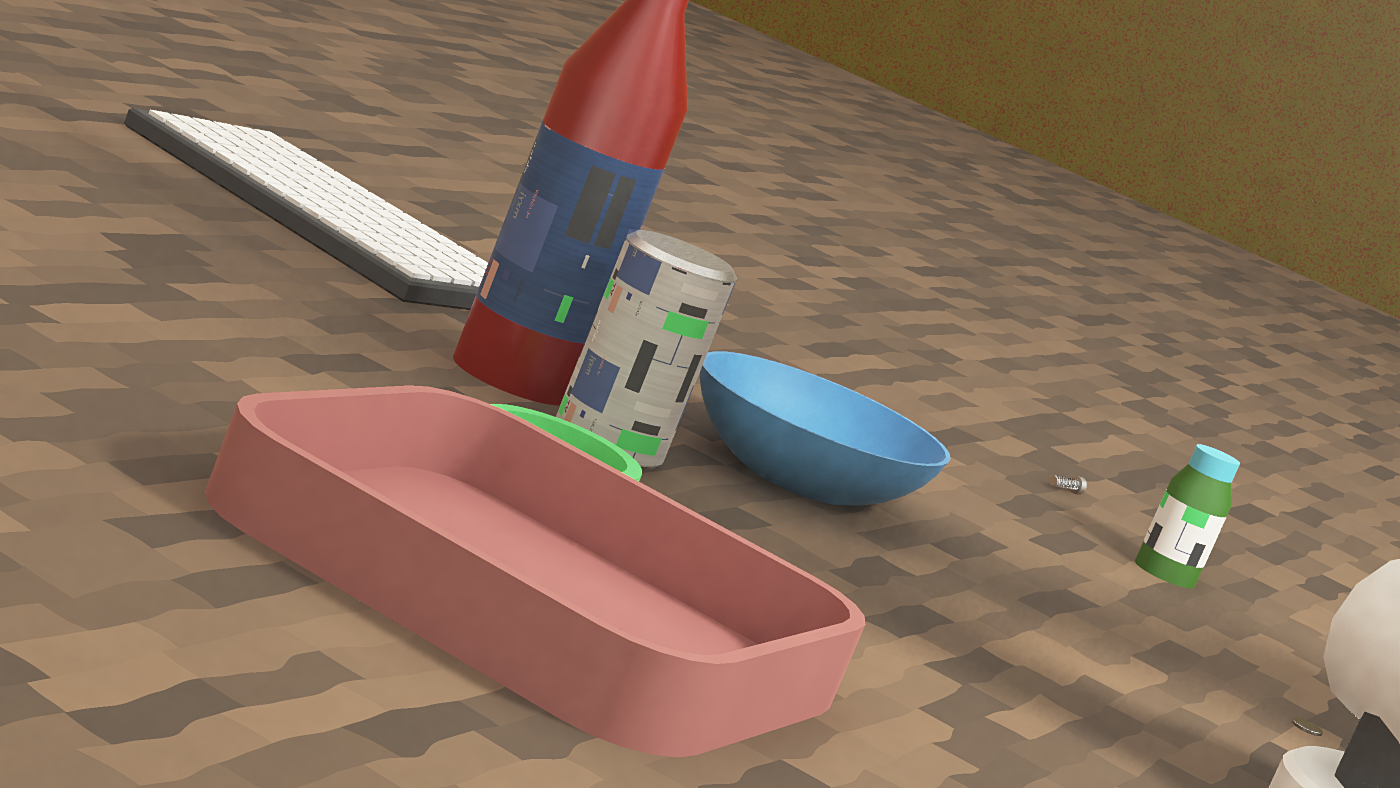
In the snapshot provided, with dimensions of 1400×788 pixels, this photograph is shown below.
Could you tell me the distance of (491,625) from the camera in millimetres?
1155

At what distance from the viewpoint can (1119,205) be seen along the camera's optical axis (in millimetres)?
3889

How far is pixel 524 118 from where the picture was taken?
2.596 m

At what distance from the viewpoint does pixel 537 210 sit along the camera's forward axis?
62.78 inches

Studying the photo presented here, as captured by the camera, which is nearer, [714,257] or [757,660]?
[757,660]

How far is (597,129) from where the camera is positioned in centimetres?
157.7

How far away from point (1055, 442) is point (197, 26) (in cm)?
83.4

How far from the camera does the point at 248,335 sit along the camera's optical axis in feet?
4.972

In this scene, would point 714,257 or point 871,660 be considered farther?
point 714,257

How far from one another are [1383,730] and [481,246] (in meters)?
0.835

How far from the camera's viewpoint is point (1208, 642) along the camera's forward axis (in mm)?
1687

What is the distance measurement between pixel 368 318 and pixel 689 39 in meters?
2.196

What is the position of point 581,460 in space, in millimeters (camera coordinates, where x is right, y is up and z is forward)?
(-58, -33, 1370)

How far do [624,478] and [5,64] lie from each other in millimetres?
781

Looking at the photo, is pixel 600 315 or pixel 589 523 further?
pixel 600 315

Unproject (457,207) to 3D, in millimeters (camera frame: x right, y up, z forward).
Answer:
(-180, 139, 2074)

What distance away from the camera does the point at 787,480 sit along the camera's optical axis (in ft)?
5.336

